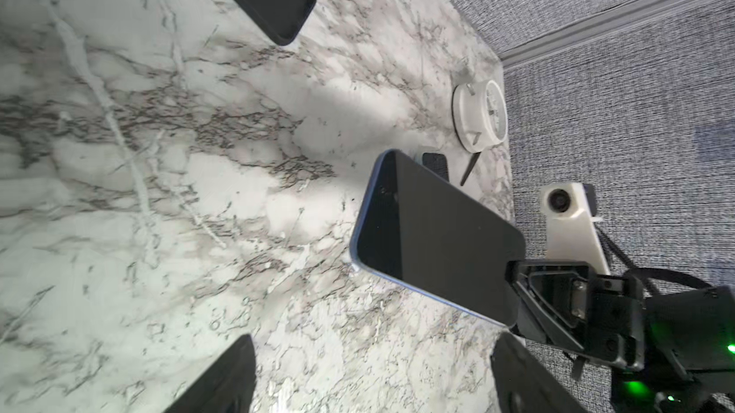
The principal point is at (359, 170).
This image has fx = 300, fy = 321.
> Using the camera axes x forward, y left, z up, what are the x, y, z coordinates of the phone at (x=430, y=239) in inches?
7.2, -1.4, -1.3
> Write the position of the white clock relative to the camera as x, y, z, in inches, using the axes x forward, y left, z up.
18.4, -6.5, 4.6
